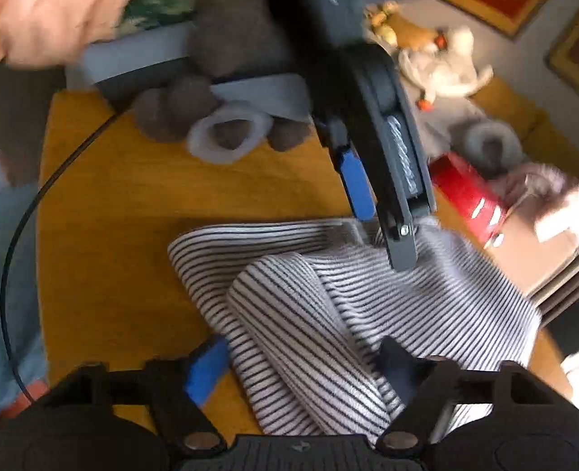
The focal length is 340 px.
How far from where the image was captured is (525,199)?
79.5 cm

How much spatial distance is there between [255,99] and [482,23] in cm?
211.2

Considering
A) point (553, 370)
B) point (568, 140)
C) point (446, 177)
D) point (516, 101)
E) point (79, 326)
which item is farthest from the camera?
point (516, 101)

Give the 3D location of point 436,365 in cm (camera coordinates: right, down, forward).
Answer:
(4.5, 3.9, 9.1)

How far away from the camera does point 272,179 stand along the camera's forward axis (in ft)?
1.10

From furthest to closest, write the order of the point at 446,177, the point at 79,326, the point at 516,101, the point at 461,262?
1. the point at 516,101
2. the point at 446,177
3. the point at 461,262
4. the point at 79,326

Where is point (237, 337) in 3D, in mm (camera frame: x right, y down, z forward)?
(-27, 52, 167)

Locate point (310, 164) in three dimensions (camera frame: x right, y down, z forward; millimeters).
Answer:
(24, -85, 393)

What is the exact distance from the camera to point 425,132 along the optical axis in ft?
4.42

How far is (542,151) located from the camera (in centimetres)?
130.0

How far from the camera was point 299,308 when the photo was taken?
0.526 feet

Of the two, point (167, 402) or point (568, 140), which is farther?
point (568, 140)

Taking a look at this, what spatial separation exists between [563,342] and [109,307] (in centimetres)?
166.5

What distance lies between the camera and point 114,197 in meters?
0.23

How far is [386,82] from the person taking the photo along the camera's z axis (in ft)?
0.43

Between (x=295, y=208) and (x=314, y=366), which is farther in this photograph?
(x=295, y=208)

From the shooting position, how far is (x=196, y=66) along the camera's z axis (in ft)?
0.45

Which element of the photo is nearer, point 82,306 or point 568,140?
point 82,306

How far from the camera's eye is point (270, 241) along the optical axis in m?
0.24

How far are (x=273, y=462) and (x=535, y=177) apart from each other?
1.06 m

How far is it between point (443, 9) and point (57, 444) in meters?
2.39

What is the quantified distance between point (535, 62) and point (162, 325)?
2.03m

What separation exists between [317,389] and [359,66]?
0.14 m
